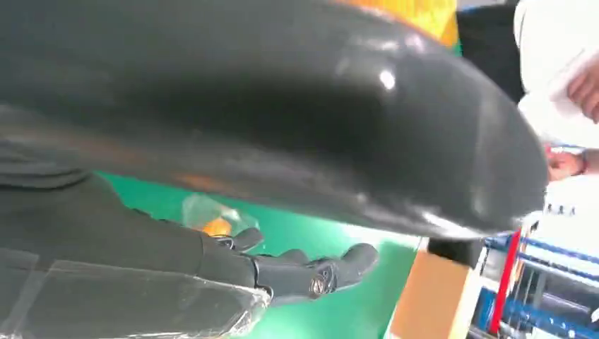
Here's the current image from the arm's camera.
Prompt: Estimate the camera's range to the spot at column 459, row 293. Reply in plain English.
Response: Depth: 27.2 in.

